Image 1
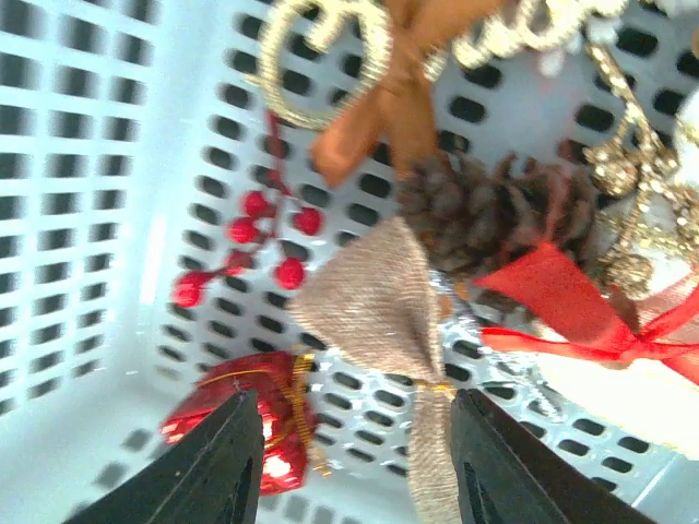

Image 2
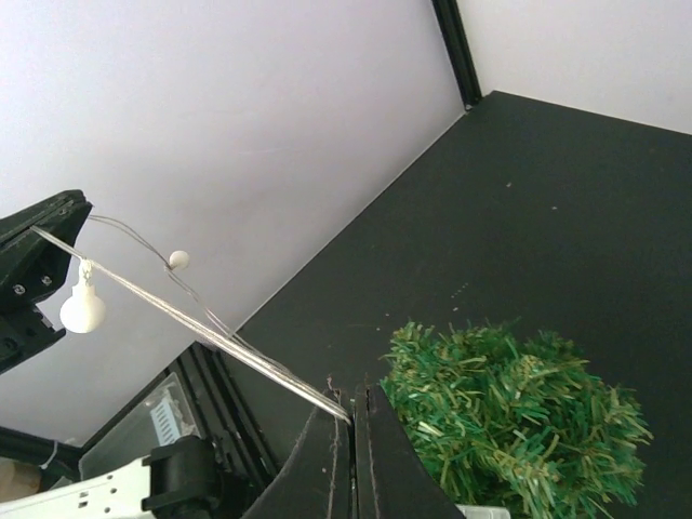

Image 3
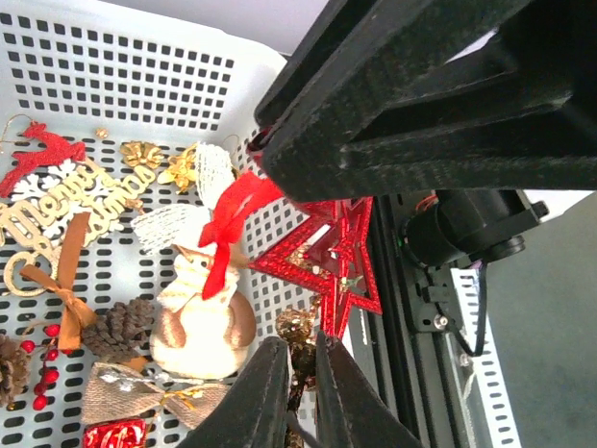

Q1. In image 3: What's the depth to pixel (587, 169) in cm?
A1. 6.7

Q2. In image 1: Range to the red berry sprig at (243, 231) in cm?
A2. 12.6

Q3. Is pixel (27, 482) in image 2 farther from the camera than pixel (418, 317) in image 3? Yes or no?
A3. Yes

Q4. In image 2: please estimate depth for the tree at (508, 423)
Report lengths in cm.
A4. 23.6

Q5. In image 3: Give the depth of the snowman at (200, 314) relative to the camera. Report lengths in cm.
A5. 29.6

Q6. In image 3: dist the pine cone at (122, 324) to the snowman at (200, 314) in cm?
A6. 5.8

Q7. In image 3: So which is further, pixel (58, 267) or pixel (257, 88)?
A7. pixel (257, 88)

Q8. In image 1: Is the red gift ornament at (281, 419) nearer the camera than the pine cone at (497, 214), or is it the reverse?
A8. pine cone

